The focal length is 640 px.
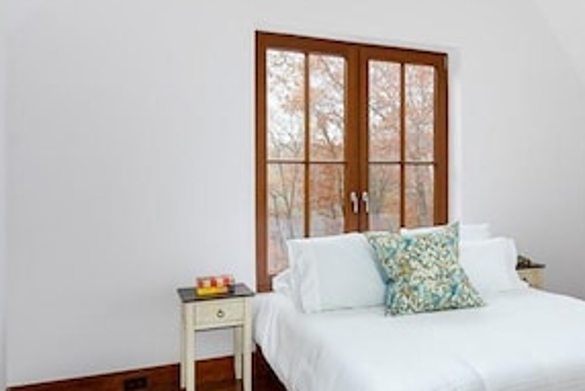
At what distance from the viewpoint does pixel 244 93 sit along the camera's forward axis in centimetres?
386

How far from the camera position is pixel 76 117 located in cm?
362

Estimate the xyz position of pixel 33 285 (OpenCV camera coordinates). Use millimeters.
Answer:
(-1249, 447, 3591)

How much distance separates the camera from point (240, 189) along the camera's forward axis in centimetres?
386

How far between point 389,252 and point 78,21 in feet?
6.57

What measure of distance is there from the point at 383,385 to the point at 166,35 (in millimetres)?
2429

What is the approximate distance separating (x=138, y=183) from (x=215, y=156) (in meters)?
0.43

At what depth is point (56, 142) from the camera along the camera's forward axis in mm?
3594

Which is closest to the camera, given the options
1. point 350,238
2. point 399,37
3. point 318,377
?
point 318,377

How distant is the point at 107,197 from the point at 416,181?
6.24ft

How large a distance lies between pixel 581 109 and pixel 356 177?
6.58ft

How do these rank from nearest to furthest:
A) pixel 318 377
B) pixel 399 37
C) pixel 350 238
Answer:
pixel 318 377
pixel 350 238
pixel 399 37

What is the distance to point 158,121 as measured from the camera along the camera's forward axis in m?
3.73

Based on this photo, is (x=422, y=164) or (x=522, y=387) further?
(x=422, y=164)

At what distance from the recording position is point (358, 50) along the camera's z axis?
413cm

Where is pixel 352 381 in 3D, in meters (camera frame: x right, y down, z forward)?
(0.22, 0.65, 2.24)

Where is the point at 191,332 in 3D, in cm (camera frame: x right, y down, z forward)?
(-48, 69, 345)

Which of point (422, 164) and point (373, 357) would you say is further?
point (422, 164)

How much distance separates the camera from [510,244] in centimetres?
346

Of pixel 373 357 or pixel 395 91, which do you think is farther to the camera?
pixel 395 91

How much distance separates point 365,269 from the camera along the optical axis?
320 centimetres

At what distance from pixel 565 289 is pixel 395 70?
2.13 meters

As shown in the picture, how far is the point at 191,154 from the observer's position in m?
3.78
